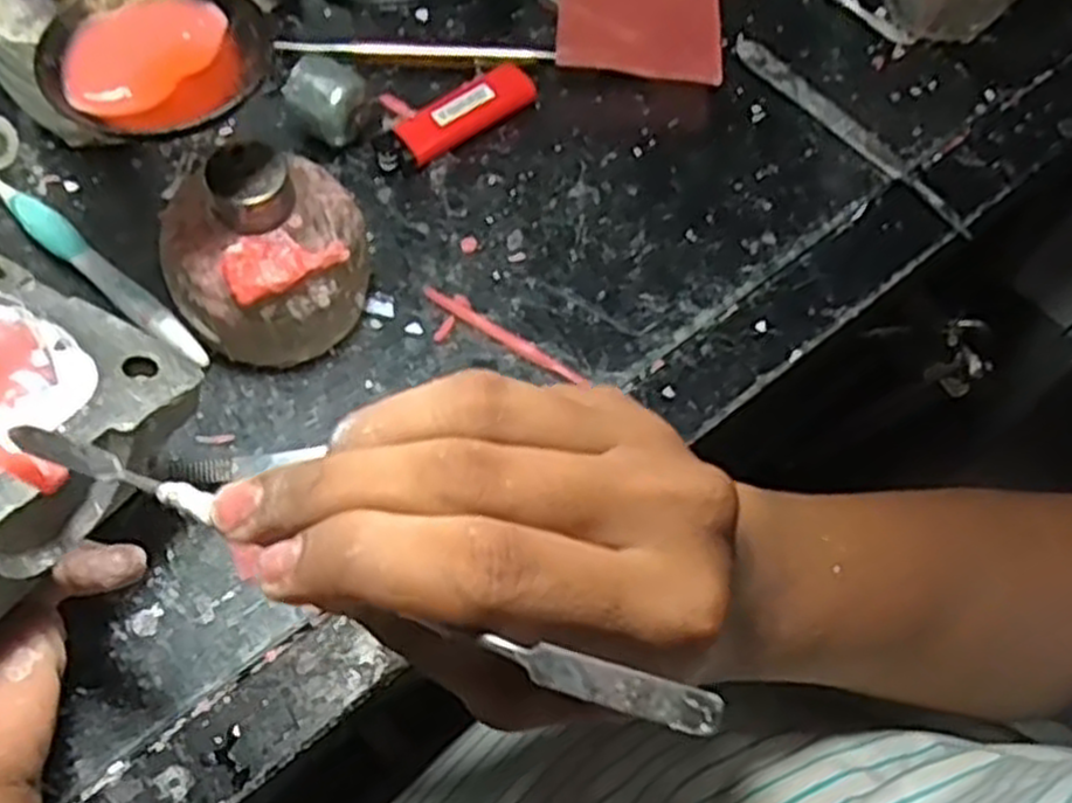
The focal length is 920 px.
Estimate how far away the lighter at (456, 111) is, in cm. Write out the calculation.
Opposite edges: (377, 162), (529, 75)
True span: about 7.9 cm
Span in pixels = sqrt((529 - 377)^2 + (162 - 75)^2) = 175 px
Distance = focal length * true span / span in pixels = 920 * 7.9 / 175 = 41.5 cm
